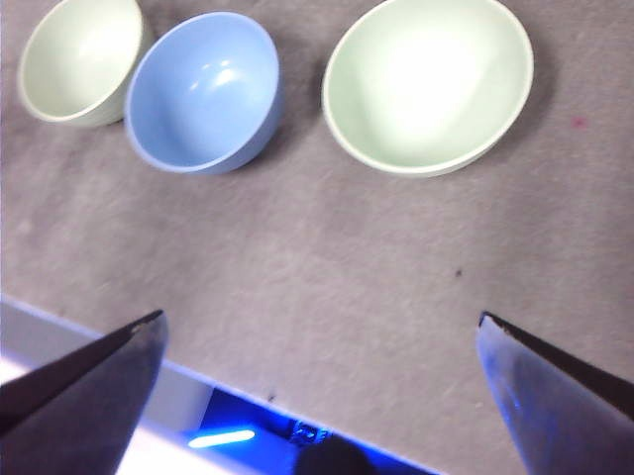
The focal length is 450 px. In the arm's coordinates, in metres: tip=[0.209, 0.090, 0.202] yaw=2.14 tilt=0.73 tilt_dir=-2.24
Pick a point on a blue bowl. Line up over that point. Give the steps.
Blue bowl: pixel (204, 91)
Going straight down, the gripper lands at: (399, 356)
Error right in the picture ~ -0.167 m
Error up in the picture ~ 0.235 m
Picture right, in the arm's axes = (cos(yaw), sin(yaw)) = (cos(2.14), sin(2.14)) = (-0.539, 0.842)
Picture up, in the arm's axes = (-sin(yaw), cos(yaw)) = (-0.842, -0.539)
Move = error right * picture right + error up * picture up = -0.167 * (-0.539, 0.842) + 0.235 * (-0.842, -0.539) = (-0.108, -0.267) m
Goal = tip + move = (0.209, 0.090) + (-0.108, -0.267) = (0.101, -0.177) m
Distance to move = sqrt((-0.108)**2 + (-0.267)**2) = 0.288 m
Already lined up (within 0.02 m)? 0.288 >= 0.02, so no
